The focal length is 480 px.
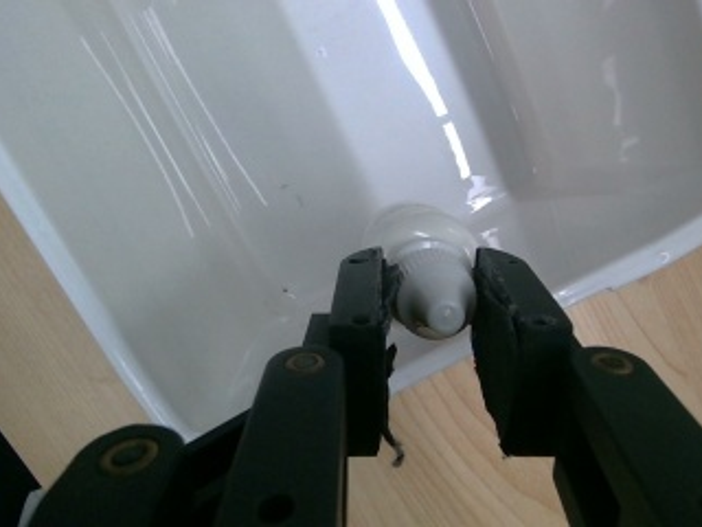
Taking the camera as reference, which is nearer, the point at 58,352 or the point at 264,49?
the point at 264,49

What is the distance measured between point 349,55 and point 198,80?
0.07 meters

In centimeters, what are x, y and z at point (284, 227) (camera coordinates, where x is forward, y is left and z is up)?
(24.7, 3.3, 1.8)

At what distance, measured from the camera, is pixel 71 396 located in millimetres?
266

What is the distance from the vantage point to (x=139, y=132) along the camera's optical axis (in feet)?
0.79

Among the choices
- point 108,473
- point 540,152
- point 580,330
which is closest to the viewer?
point 108,473

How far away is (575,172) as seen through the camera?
20.9 centimetres

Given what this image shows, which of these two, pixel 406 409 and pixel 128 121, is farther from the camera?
pixel 406 409

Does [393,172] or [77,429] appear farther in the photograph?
[77,429]

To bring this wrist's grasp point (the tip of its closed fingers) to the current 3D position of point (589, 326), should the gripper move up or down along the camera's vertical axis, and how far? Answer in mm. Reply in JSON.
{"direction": "down", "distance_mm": 28}

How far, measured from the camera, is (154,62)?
0.23 meters

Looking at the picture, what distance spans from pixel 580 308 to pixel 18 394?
0.30 metres

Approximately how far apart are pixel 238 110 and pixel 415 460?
0.21 meters

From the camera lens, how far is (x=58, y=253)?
0.399ft

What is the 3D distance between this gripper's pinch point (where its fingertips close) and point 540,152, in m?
0.15

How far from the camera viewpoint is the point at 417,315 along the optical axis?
0.305 ft

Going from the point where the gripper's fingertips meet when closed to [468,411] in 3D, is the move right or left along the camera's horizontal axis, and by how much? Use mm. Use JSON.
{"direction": "right", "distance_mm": 48}

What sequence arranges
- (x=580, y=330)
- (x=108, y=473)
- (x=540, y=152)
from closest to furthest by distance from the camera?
1. (x=108, y=473)
2. (x=540, y=152)
3. (x=580, y=330)

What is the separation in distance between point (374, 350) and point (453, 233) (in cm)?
4.9

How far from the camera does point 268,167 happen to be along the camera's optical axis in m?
0.24

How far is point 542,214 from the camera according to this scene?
222 millimetres

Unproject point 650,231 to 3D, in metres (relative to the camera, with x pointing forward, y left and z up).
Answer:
(0.128, -0.085, 0.009)

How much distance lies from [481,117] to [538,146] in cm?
3.2

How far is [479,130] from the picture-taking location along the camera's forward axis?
235 millimetres

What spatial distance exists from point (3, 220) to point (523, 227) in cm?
25.9

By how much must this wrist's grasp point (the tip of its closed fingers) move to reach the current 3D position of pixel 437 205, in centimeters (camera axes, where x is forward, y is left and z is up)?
(13.1, -2.6, 3.6)

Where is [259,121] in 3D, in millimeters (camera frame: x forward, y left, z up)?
(238, 44, 69)
